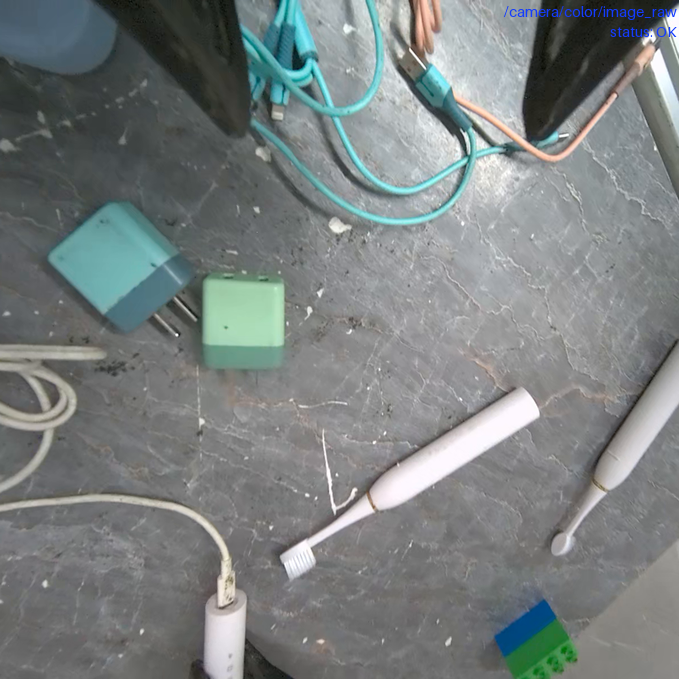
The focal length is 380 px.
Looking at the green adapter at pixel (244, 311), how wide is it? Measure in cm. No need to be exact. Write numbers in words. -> four centimetres
